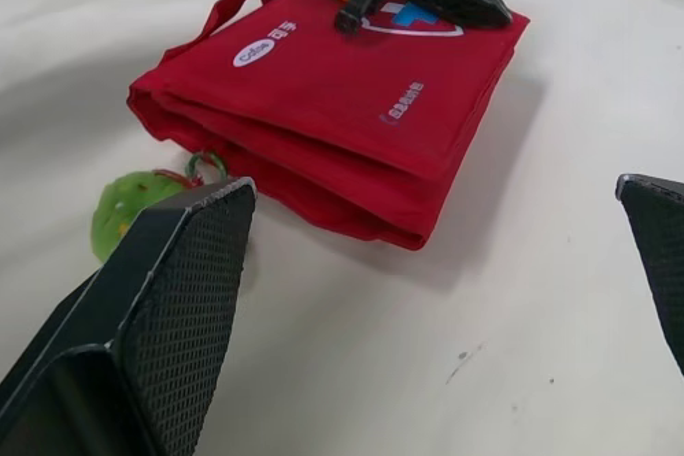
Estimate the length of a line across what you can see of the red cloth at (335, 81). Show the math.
Real size ≈ 15.8 cm
Edge pixels: (207, 23), (469, 143)
Size in the image = √((469 − 207)² + (143 − 23)²) = 288 px
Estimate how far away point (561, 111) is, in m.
0.370
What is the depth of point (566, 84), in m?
0.393
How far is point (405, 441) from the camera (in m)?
0.206
